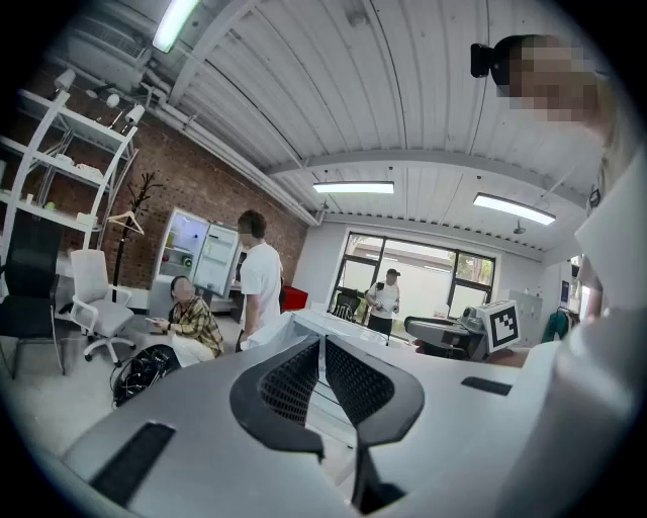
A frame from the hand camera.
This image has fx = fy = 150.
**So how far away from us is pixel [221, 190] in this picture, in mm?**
2135 millimetres

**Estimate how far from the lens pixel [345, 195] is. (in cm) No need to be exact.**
301 centimetres

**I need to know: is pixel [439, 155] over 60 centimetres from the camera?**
yes

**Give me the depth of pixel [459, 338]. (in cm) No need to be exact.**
17 centimetres

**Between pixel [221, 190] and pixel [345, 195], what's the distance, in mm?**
2311 millimetres

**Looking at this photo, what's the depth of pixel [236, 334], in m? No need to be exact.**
2.10 metres

